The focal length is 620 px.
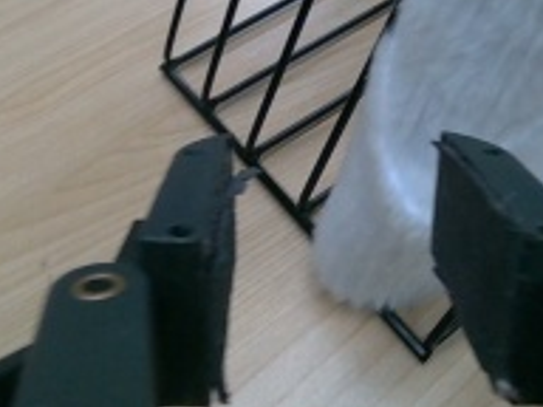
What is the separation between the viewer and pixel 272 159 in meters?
0.240

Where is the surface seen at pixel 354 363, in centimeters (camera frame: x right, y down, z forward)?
(2.6, 5.0, 20.0)

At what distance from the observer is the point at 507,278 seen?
0.260ft

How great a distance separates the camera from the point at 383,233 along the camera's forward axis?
0.178m

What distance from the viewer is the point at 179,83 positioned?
0.259m

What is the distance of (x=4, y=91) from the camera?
10.48 inches

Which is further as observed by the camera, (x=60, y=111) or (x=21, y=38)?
(x=21, y=38)

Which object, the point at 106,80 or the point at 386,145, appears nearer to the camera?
the point at 386,145

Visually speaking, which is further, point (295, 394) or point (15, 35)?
point (15, 35)

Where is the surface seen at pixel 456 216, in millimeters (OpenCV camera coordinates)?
(29, 2, 98)

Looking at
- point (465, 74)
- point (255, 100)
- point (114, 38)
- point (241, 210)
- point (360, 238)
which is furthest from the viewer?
point (114, 38)

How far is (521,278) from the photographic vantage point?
0.077 meters

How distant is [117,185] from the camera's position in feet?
0.780

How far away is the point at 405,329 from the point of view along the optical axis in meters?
0.199

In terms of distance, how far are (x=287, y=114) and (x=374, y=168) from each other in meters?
0.088

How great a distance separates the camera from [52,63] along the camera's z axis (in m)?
0.274

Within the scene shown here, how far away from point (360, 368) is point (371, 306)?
20 millimetres

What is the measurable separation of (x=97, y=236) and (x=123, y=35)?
105 mm

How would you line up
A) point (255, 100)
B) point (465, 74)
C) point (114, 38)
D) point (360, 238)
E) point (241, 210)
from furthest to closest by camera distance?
point (114, 38)
point (255, 100)
point (241, 210)
point (360, 238)
point (465, 74)

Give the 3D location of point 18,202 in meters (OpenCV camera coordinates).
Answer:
(-0.097, -0.001, 0.236)

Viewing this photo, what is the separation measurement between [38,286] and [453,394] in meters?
0.143
